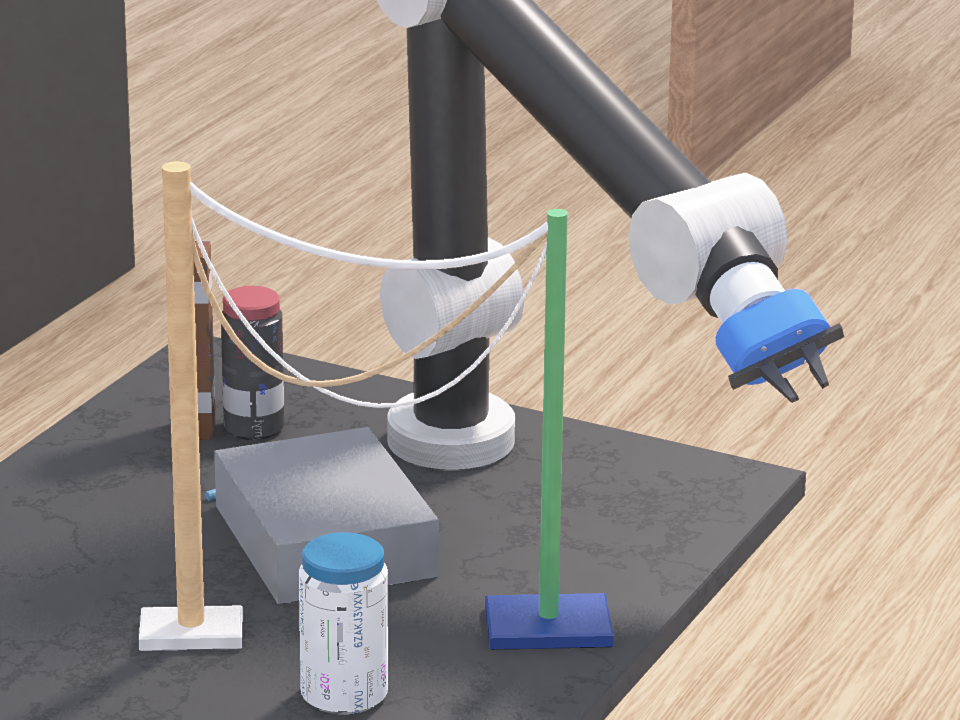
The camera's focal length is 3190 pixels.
Would the box at (x=320, y=500) be more than 20 ft from the camera in this shot? Return a boolean.

False

From this vantage point, how far off is the spot at (x=531, y=598)? Tell me briefly.

It's roughly 9.5 ft from the lens.

Between the jar at (x=343, y=623) and the spot at (x=737, y=488), what's closest to the camera? Tell me briefly.

The closer one is the jar at (x=343, y=623).

In this image, which is closer: the spot at (x=358, y=149) or the spot at (x=451, y=8)? Tell me briefly.

The spot at (x=451, y=8) is closer.

Which of the two, the spot at (x=786, y=105) or the spot at (x=438, y=242), is further from the camera? Tell me briefly.

the spot at (x=786, y=105)

Quick one: depth of the spot at (x=401, y=250)? Tell me briefly.

19.3 ft.

